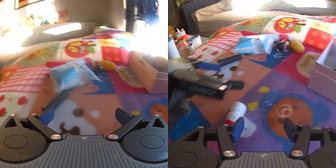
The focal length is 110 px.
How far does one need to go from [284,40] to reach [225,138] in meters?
0.36

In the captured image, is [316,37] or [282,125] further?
[316,37]

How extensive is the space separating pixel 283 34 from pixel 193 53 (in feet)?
1.25

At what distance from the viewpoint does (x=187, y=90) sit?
0.449ft

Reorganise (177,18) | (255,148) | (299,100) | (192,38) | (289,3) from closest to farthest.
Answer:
1. (255,148)
2. (299,100)
3. (192,38)
4. (289,3)
5. (177,18)

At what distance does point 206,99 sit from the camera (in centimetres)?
24.3

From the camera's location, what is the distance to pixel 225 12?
1607mm

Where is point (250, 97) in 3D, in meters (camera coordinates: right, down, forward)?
(-0.003, 0.028, 0.232)

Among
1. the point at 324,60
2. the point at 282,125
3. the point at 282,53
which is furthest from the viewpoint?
the point at 282,53

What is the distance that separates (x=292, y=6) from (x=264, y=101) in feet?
4.78

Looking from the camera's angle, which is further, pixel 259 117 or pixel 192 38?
pixel 192 38

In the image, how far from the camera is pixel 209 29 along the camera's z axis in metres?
1.62

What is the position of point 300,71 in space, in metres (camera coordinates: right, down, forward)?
(0.121, -0.032, 0.270)

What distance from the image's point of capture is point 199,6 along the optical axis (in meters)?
1.78

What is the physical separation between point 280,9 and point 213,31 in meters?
1.04

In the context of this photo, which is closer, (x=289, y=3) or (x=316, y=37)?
(x=316, y=37)

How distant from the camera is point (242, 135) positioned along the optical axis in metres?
0.18

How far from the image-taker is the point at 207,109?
0.22 metres

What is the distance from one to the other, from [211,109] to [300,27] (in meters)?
0.43

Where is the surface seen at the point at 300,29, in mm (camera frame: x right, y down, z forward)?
(187, -223, 396)

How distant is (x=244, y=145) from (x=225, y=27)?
0.68 meters

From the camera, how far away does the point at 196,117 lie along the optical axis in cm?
21.2

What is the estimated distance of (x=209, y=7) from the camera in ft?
5.84
